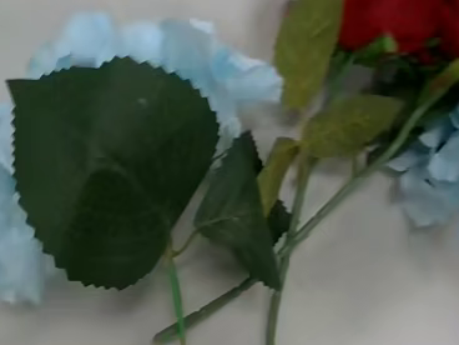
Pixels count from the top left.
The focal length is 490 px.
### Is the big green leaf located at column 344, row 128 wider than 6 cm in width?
No

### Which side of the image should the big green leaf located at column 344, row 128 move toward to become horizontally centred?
Left

